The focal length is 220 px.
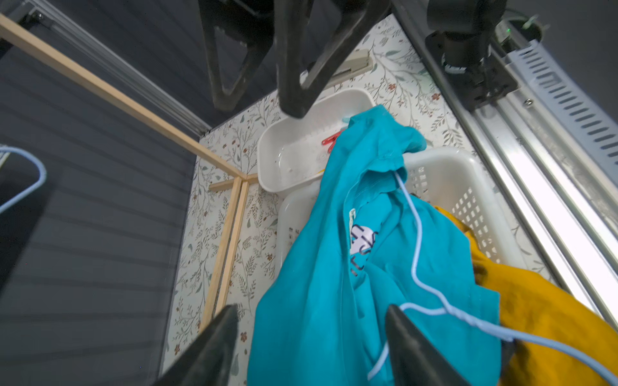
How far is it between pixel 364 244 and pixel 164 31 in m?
0.732

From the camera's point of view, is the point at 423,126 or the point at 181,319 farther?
the point at 181,319

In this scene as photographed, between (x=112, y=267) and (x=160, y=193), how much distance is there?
0.712 feet

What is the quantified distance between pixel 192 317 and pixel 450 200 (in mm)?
553

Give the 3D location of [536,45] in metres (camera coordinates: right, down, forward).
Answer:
(0.363, -0.221, 0.346)

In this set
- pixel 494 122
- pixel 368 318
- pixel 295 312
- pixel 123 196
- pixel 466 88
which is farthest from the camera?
pixel 123 196

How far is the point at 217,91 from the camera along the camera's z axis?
17.5cm

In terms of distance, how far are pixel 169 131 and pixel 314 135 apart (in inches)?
11.22

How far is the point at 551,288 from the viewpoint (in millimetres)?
165

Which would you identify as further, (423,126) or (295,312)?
(423,126)

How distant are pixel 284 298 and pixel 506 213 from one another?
0.305 m

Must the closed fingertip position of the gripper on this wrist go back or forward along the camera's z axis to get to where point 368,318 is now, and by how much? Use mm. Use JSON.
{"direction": "forward", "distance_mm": 66}

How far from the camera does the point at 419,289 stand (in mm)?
177

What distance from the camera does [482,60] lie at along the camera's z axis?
35.9 cm

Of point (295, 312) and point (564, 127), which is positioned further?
point (564, 127)

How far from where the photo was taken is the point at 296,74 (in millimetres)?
106

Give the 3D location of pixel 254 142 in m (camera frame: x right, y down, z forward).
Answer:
(-0.157, -0.137, 0.628)

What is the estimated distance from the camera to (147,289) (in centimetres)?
53.9

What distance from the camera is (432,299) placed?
16.8 cm

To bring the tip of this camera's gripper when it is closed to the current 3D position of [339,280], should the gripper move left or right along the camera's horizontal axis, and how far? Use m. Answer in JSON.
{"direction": "right", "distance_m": 0.026}

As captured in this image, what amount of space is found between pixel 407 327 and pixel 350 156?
18.8cm

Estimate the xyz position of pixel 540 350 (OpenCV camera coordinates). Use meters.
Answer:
(0.170, 0.108, 0.158)

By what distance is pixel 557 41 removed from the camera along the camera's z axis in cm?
33.5

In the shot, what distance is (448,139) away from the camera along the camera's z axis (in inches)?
14.16

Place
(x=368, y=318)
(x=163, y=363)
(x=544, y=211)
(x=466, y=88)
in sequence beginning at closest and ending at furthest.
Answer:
(x=368, y=318), (x=544, y=211), (x=466, y=88), (x=163, y=363)

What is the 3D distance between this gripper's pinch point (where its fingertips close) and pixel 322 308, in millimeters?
90

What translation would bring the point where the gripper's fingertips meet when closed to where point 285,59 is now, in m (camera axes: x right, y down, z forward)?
(-0.011, -0.109, 0.006)
